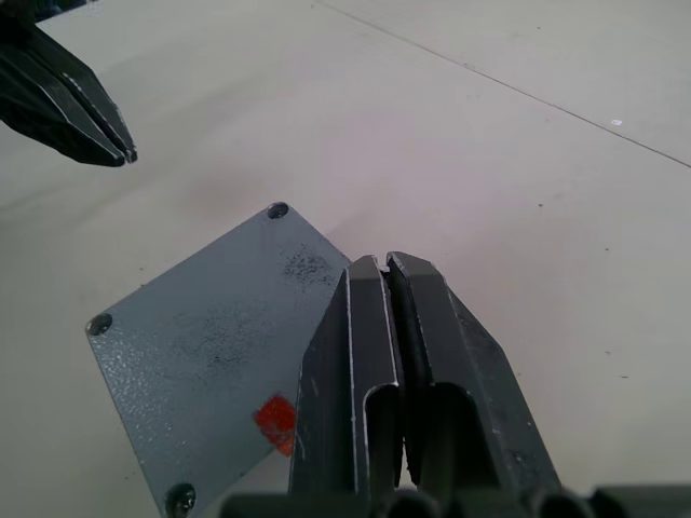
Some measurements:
Q1. Can you tell how far the point at (x=398, y=405) is from the camera?
(A) 62 mm (B) 94 mm
A1. (A)

Q2. Please tell me the depth of the point at (x=574, y=488) as seen from the camera.
(A) 126 mm (B) 222 mm
A2. (A)

Q3. Guess how far the point at (x=379, y=222) is from the lens.
(A) 107 mm (B) 55 mm (C) 398 mm (D) 206 mm
A3. (D)

Q4. Checking: how far is the point at (x=491, y=362) from my camera right now?
(A) 65 mm (B) 117 mm
A4. (A)

Q5. Does the gap between the lens and the point at (x=325, y=270) exceed 200 mm?
(A) No (B) Yes
A5. (A)

Q6. depth of the point at (x=192, y=453)
(A) 61 mm (B) 37 mm (C) 99 mm (D) 23 mm
A6. (C)

Q7. Report the depth value at the point at (x=498, y=371).
(A) 63 mm (B) 354 mm (C) 199 mm (D) 112 mm
A7. (A)

